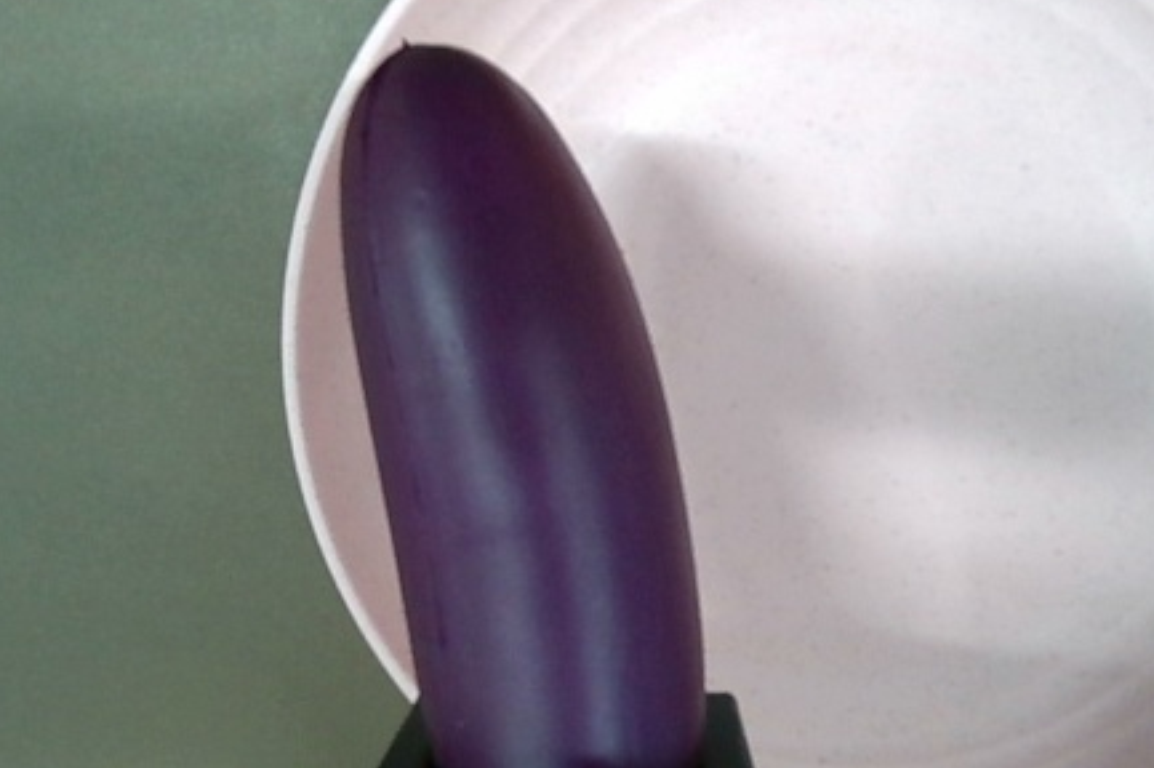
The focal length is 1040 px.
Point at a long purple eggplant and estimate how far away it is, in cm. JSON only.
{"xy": [523, 452], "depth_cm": 11.8}
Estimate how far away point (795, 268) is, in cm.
18.8
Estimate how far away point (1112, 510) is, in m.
0.189
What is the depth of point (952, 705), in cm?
20.0
